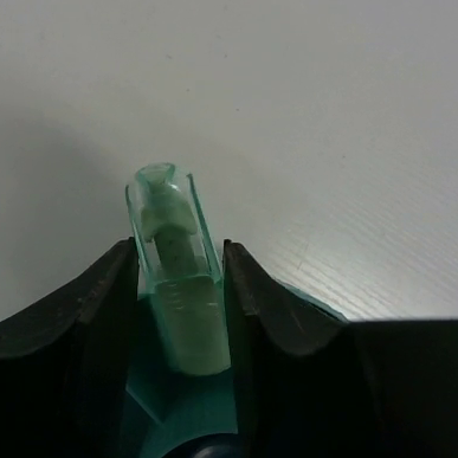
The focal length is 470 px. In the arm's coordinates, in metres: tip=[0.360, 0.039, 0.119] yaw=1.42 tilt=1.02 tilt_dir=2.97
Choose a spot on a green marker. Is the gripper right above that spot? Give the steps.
Green marker: at (175, 247)
Where the gripper would land: (179, 253)
Gap right in the picture ≈ -0.001 m
Gap up in the picture ≈ 0.002 m
Picture right, in the arm's axes = (cos(yaw), sin(yaw)) = (cos(1.42), sin(1.42)) = (0.150, 0.989)
Picture up, in the arm's axes = (-sin(yaw), cos(yaw)) = (-0.989, 0.150)
Move = gap right × picture right + gap up × picture up = -0.001 × (0.150, 0.989) + 0.002 × (-0.989, 0.150) = (-0.002, -0.001) m
New position = tip + move = (0.360, 0.039) + (-0.002, -0.001) = (0.358, 0.038) m
Distance to move = √((-0.002)² + (-0.001)²) = 0.002 m
Lined up (within 0.02 m)? 0.002 < 0.02, so yes
